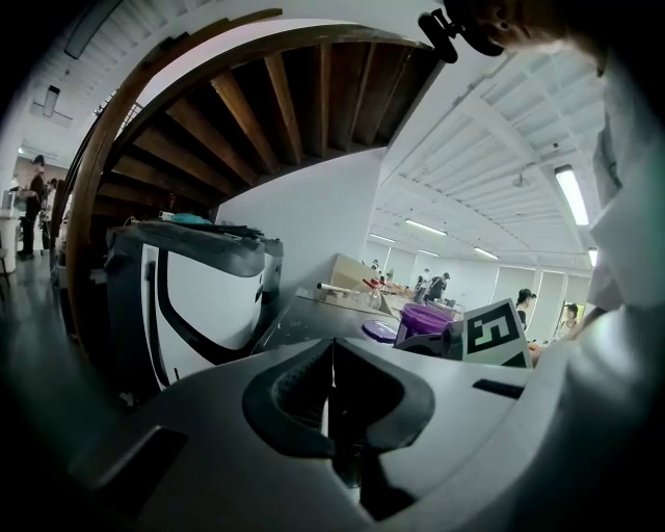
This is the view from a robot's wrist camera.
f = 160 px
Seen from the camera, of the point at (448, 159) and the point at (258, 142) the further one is the point at (448, 159).
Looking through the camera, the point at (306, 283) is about one hundred seventy-four centimetres away.
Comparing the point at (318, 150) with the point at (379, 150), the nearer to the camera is the point at (318, 150).
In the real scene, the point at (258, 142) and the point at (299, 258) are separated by one hundred sixteen centimetres, point to point.
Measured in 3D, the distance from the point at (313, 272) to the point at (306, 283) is fourteen centimetres.
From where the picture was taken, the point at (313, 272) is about one hundred seventy-four centimetres away.
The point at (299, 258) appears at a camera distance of one hundred seventy centimetres.
